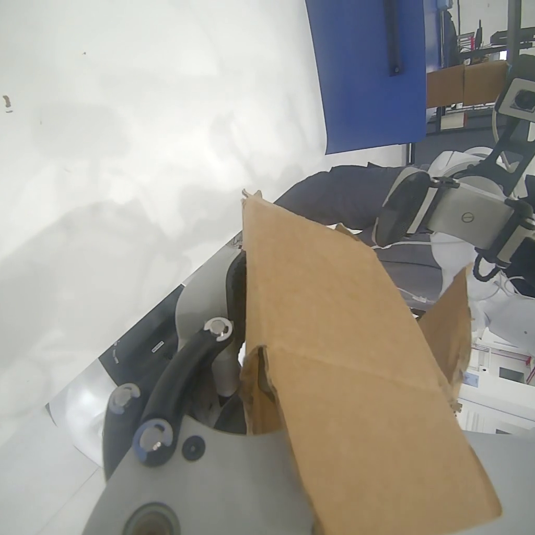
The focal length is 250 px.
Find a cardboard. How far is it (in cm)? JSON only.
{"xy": [468, 85], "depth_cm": 52.2}
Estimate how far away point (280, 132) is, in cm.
41.4
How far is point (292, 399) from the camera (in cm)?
6.3
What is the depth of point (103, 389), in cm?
53.5
